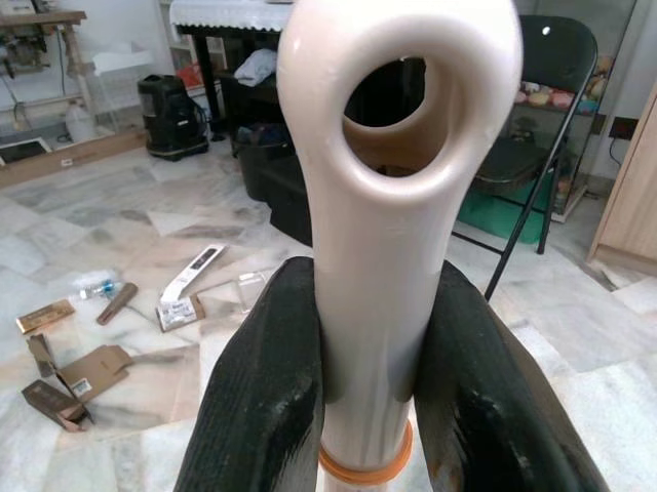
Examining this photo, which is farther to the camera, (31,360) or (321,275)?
(31,360)

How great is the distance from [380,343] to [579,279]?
1.494m

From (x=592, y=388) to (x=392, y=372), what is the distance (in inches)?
45.49

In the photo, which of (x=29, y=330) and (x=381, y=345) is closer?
(x=381, y=345)

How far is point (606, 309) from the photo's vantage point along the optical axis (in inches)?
48.22

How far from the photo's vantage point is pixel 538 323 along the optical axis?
118.3 cm

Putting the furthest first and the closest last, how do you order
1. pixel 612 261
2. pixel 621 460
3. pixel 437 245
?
pixel 612 261
pixel 621 460
pixel 437 245

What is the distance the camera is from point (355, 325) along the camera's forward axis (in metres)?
0.069

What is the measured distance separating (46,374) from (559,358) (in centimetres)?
131.1

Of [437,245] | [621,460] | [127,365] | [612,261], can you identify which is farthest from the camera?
[612,261]

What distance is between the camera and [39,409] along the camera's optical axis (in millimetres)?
975

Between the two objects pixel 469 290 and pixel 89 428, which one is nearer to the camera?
pixel 469 290

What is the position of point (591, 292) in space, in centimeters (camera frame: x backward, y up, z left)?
(-128.6, -15.3, -80.1)

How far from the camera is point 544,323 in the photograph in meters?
1.183

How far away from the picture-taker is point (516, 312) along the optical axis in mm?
1221

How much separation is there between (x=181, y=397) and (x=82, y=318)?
0.481 m

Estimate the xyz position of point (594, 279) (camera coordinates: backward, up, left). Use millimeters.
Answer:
(-1336, -116, -842)

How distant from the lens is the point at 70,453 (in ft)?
2.988

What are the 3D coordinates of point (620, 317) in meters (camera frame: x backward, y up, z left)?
(-1.196, -0.213, -0.828)

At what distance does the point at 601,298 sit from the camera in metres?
1.263

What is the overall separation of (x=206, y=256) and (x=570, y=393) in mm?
1145

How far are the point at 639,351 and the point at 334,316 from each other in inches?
52.26

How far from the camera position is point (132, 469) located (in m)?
0.879
